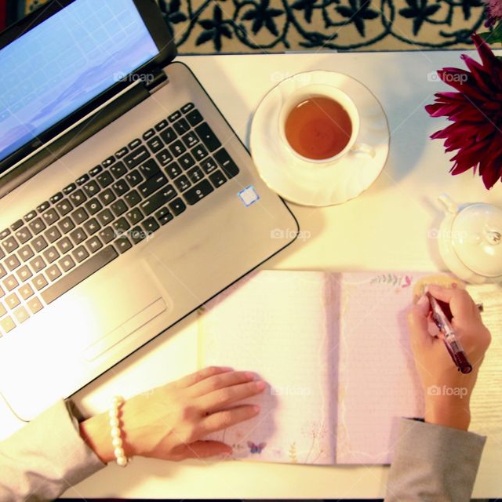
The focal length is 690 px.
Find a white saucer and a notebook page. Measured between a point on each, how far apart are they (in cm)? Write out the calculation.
White saucer: pixel (318, 175), depth ≈ 75.2 cm
Notebook page: pixel (280, 358), depth ≈ 77.2 cm
Gap in the image plane ≈ 20.8 cm
Depth gap = 77.2 - 75.2 = 2.0 cm
Straight-line distance = √(gap in the image plane² + depth gap²) = √(20.8² + 2.0²) = 20.9 cm
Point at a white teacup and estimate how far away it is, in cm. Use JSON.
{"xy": [335, 97], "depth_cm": 71.7}
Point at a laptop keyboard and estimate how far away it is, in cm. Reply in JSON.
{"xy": [92, 220], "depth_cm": 76.2}
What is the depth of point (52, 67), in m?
0.717
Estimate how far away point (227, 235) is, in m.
0.763
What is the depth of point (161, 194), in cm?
76.4
